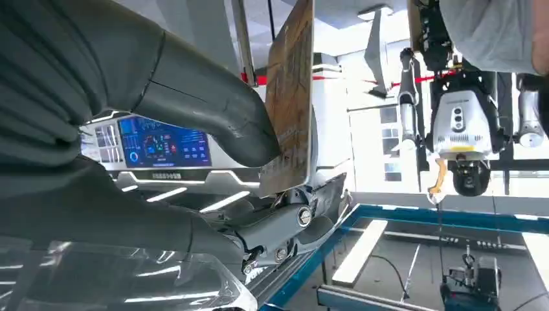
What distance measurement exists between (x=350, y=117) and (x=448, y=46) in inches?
178.00

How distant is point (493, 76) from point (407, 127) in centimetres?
50.0

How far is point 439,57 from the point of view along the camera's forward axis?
1529 mm

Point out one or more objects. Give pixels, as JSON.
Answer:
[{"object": "brown card", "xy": [290, 98]}]

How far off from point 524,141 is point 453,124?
12.54 inches

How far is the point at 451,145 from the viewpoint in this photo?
154.8 centimetres

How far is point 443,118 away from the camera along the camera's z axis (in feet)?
5.103

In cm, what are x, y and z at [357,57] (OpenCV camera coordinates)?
(162.4, -197.6, 554.5)

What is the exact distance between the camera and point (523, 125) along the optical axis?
1.381m

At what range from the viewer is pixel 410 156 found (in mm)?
5437

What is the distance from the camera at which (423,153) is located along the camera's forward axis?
17.320 ft

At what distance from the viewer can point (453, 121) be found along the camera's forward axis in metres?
1.523

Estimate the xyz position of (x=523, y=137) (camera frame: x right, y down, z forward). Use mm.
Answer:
(1241, -102, 1386)

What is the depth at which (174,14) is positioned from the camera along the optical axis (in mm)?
1071
